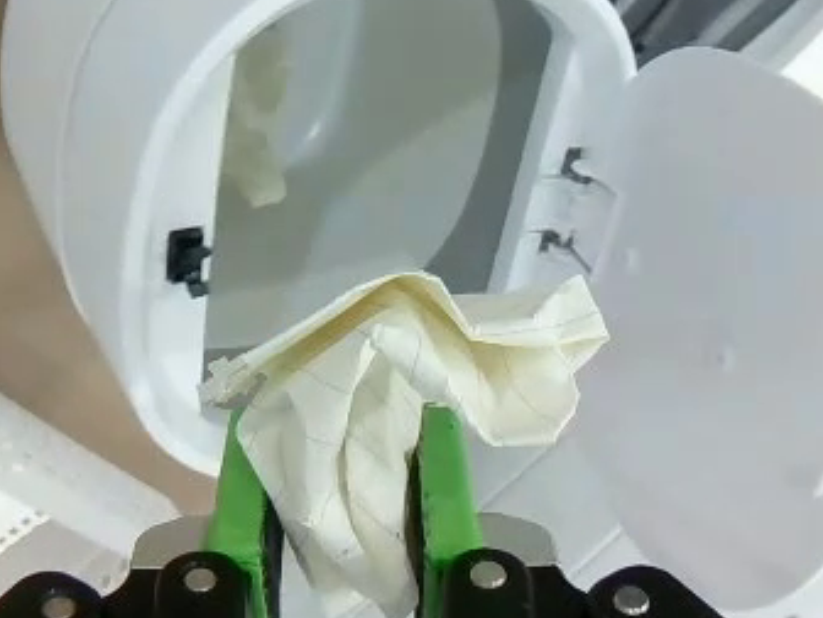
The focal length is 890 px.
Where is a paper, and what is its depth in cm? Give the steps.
Location: (334, 391)
Edges: (278, 508), (602, 319)
Size in pixels = √((602 - 278)² + (508 - 319)²) = 375 px
Real size ≈ 5.5 cm
Depth = focal length × real size / size in pixels = 890 × 5.5 / 375 = 13.1 cm
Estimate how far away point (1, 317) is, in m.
0.305
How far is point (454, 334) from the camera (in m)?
0.128
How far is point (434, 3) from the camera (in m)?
0.253
